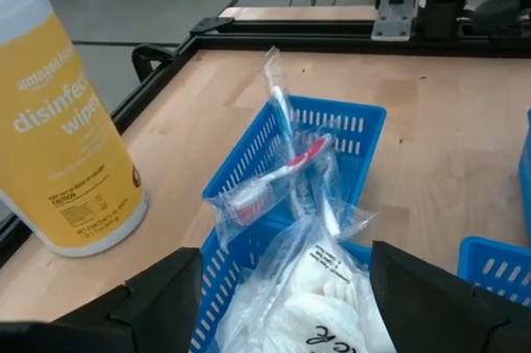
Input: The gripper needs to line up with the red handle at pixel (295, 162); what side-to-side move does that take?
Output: About 2.4 centimetres to the right.
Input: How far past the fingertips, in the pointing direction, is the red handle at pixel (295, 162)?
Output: 17.7 centimetres or so.
